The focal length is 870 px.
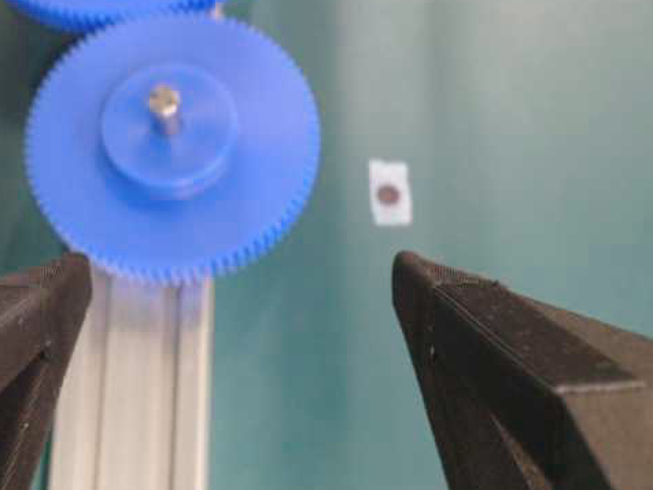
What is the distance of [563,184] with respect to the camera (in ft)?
1.389

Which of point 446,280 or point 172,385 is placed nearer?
point 446,280

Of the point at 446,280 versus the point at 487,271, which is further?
the point at 487,271

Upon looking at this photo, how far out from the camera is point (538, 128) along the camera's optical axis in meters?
0.435

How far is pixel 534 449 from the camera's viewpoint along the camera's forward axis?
108mm

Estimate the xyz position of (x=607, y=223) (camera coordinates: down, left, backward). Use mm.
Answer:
(-10, -130, -416)

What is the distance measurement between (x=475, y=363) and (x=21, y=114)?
354 millimetres

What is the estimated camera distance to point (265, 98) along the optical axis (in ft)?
1.199

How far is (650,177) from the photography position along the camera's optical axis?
42.7cm

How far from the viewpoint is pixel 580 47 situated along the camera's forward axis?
0.455 meters

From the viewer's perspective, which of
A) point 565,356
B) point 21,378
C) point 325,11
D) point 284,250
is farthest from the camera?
point 325,11

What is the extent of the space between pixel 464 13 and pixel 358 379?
204mm

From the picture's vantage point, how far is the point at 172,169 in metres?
0.342

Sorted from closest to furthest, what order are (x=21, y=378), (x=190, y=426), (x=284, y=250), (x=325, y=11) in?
(x=21, y=378) → (x=190, y=426) → (x=284, y=250) → (x=325, y=11)

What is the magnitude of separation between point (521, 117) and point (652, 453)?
0.359m

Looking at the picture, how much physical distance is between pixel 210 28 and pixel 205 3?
0.077ft

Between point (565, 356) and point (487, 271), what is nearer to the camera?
point (565, 356)

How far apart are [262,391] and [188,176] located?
3.95 inches

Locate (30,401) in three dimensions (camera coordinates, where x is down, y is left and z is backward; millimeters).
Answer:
(25, 46, -135)

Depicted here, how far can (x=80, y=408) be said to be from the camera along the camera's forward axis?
358 mm

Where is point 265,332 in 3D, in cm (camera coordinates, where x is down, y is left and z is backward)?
(3.9, 2.7, -38.7)

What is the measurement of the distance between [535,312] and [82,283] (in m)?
0.081

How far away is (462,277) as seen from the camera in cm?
14.7
